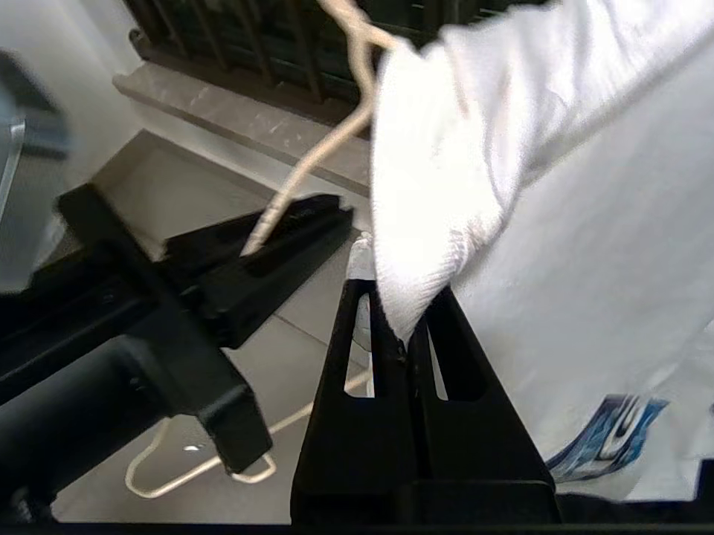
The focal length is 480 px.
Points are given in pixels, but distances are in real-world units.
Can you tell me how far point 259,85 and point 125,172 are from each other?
2.031 feet

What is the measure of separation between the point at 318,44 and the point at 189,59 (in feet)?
1.396

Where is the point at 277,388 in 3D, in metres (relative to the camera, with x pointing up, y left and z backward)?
(-0.253, 0.168, -1.010)

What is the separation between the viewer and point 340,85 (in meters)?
0.889

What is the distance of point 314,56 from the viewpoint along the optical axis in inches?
33.05

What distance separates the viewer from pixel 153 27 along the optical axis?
112.9 cm

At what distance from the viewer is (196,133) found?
1249 millimetres

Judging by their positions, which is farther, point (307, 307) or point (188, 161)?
point (188, 161)

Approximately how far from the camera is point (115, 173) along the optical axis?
1.376 meters

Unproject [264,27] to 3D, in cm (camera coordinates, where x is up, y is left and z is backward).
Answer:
(43.6, 16.8, -87.4)

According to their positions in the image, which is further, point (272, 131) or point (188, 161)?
point (188, 161)

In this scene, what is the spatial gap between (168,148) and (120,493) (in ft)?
3.031

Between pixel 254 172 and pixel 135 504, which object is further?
pixel 254 172

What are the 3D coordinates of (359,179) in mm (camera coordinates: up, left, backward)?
(161, -4, -885)

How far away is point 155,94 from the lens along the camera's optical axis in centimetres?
114.6

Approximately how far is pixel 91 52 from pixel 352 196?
758mm

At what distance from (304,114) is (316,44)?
0.536 ft

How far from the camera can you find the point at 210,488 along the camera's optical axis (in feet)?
3.063

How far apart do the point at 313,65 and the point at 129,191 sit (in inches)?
30.68

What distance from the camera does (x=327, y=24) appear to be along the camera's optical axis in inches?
30.24

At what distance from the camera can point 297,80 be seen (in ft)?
3.118
